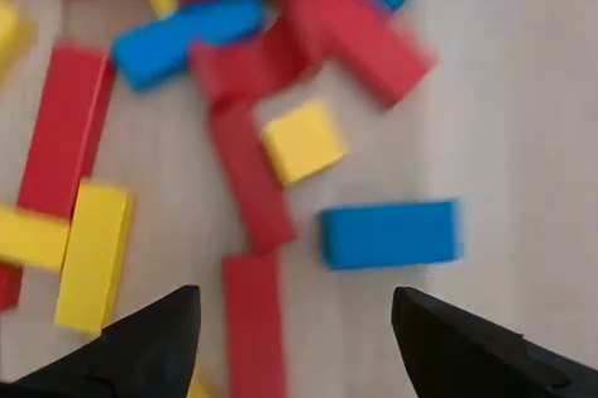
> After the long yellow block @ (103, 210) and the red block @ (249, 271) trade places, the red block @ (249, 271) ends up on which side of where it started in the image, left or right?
Left.
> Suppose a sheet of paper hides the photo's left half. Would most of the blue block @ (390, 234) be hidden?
No.
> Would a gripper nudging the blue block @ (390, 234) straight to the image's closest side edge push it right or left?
Right.
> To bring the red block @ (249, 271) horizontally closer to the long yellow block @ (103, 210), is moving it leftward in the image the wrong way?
No.
